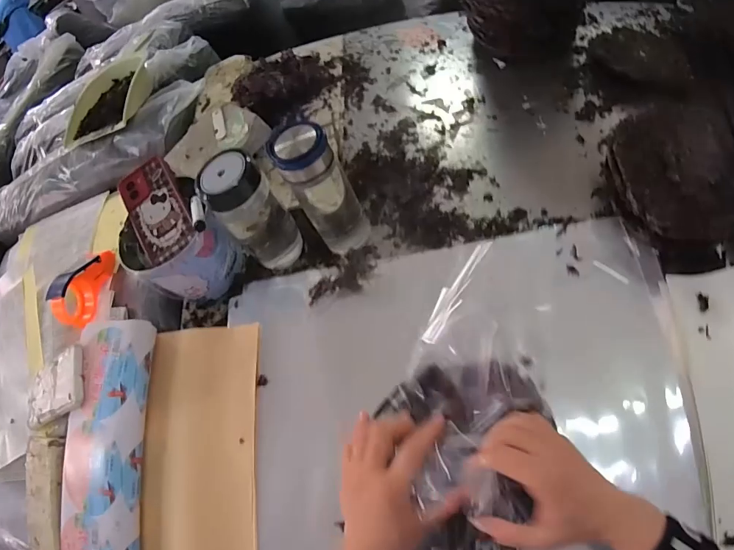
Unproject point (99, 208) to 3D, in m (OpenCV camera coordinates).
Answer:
(-0.521, -0.141, 0.762)

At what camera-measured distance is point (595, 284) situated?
49.7 cm

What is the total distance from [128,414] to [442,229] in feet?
1.577

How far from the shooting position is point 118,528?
447 millimetres

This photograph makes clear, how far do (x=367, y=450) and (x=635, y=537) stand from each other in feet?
0.767

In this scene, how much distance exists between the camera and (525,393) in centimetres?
36.1

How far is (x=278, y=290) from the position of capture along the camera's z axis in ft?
1.981

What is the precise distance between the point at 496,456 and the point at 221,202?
0.381 m

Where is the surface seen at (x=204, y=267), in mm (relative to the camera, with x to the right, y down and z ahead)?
(-210, -13, 559)

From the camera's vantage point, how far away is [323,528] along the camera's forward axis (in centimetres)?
43.9

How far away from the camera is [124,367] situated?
1.764 ft

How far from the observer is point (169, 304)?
63.9 cm

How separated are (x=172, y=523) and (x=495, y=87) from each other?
803 mm

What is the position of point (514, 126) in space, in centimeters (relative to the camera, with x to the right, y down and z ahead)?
(21.9, -23.2, 64.1)

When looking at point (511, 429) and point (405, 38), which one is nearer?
point (511, 429)

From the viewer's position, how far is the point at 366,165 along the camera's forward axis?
0.660 metres

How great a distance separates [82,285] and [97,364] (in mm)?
168

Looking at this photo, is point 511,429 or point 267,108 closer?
point 511,429

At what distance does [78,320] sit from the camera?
0.623 m

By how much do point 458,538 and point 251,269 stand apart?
443mm
